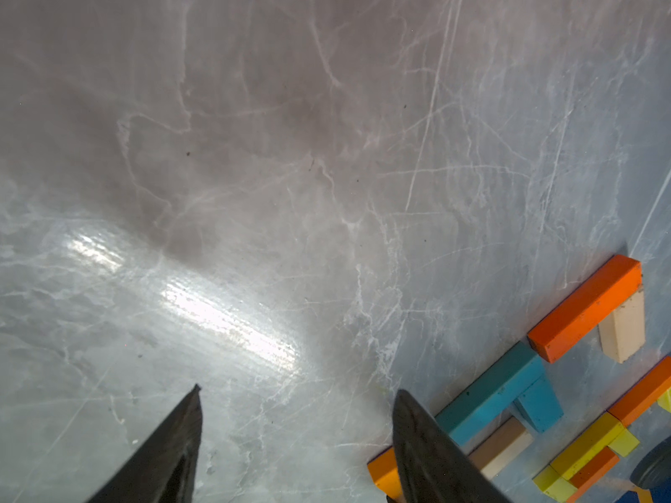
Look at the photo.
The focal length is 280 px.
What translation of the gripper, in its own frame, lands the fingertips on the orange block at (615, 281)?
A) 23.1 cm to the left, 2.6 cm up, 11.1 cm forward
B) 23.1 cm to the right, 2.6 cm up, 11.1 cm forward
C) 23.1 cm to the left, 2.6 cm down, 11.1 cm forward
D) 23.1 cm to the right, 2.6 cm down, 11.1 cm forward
D) 23.1 cm to the right, 2.6 cm down, 11.1 cm forward
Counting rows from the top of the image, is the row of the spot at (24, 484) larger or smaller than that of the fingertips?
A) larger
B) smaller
A) larger
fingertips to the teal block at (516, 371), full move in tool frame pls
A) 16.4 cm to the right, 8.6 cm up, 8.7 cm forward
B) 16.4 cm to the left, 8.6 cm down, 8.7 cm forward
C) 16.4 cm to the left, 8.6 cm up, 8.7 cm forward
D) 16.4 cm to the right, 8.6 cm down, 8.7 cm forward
D) 16.4 cm to the right, 8.6 cm down, 8.7 cm forward
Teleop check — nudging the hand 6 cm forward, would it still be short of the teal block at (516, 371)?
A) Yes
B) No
A) Yes
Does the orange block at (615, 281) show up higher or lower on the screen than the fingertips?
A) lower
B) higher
B) higher
